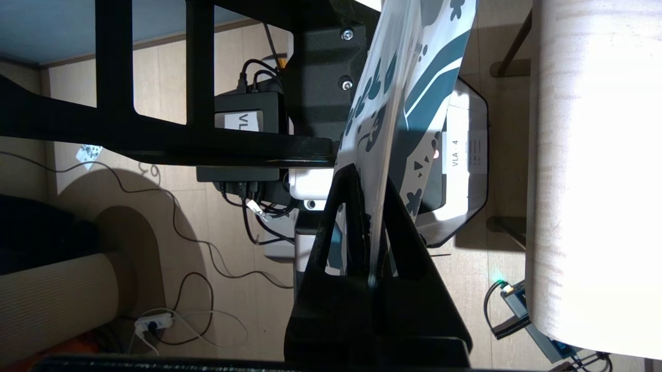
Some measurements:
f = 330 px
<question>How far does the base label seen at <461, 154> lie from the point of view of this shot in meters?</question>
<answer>0.79 m</answer>
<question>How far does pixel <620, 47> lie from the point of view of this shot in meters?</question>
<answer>0.27 m</answer>
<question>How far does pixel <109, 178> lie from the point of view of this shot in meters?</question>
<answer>1.51 m</answer>
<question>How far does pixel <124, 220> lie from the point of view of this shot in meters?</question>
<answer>1.49 m</answer>
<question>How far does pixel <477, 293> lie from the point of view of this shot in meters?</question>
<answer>1.02 m</answer>
